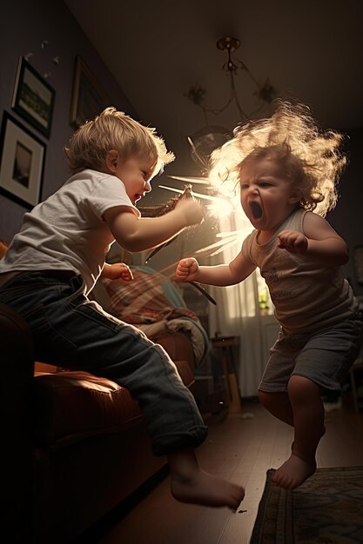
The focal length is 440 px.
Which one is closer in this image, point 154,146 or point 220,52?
point 154,146

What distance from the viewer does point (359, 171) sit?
14.1ft

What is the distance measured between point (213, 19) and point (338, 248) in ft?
8.08

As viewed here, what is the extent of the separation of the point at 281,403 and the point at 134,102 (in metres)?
3.16

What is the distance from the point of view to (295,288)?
1.13 m

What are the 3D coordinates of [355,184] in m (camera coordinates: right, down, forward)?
(1.71, -0.86, 4.29)

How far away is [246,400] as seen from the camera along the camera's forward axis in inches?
160

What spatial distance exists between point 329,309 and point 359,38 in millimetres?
2793

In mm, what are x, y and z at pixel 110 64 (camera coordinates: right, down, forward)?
(-534, -1553, 3271)

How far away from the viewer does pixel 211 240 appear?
8.38 feet

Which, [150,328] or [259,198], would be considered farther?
[150,328]

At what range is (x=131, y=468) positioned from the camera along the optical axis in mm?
1121

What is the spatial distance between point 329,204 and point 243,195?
16.2 inches

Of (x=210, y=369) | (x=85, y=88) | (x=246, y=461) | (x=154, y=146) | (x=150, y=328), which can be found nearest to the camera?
(x=154, y=146)

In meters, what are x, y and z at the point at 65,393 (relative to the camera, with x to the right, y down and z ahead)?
(-0.20, 0.21, 0.77)

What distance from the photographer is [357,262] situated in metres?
4.11

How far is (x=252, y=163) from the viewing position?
1.19 meters

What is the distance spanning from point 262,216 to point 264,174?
11cm

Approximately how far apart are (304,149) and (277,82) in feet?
8.36

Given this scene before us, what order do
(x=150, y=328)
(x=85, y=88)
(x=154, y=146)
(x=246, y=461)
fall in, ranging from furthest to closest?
(x=85, y=88), (x=150, y=328), (x=246, y=461), (x=154, y=146)

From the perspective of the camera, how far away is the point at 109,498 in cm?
96

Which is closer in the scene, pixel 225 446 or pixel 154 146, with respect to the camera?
pixel 154 146

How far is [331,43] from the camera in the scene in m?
3.14
